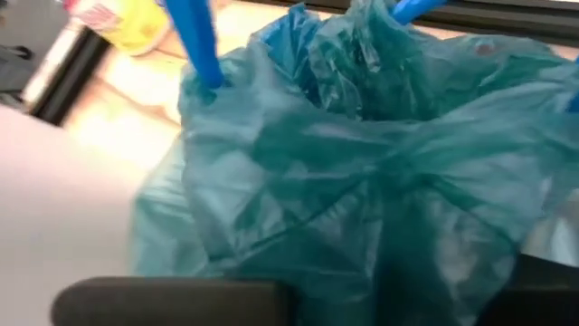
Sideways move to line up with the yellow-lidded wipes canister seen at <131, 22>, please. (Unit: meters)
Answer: Left: 0.222 metres.
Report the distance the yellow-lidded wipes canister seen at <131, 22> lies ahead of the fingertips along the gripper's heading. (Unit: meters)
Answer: Approximately 0.331 metres.
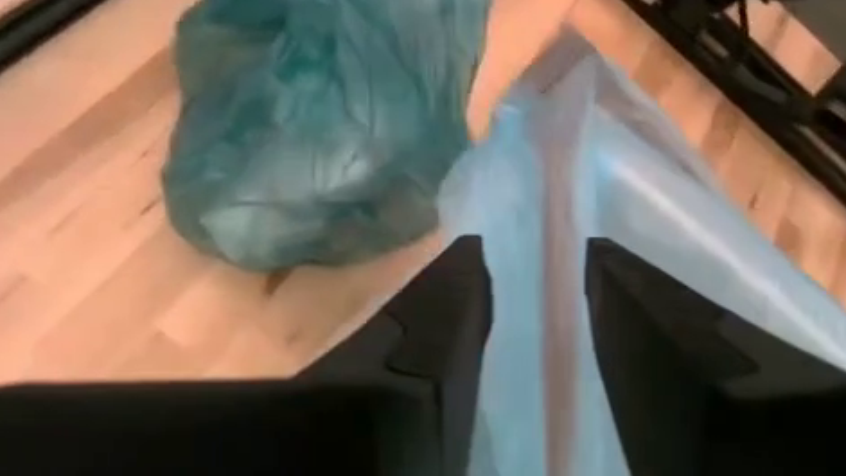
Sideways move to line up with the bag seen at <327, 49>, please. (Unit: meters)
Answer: Left: 0.095 metres.
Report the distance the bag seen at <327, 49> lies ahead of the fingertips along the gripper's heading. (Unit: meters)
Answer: Approximately 0.213 metres.
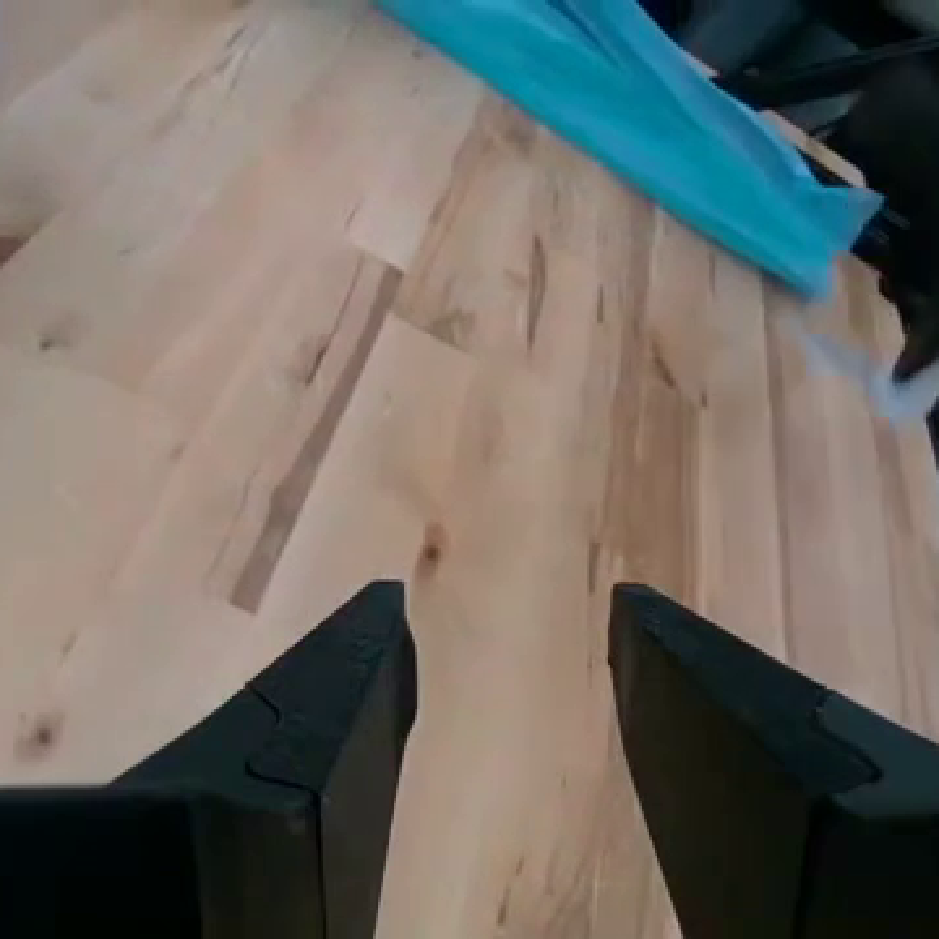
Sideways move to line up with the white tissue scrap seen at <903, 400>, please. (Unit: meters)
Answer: Right: 0.206 metres.
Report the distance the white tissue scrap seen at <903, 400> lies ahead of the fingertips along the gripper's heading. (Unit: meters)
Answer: Approximately 0.285 metres.
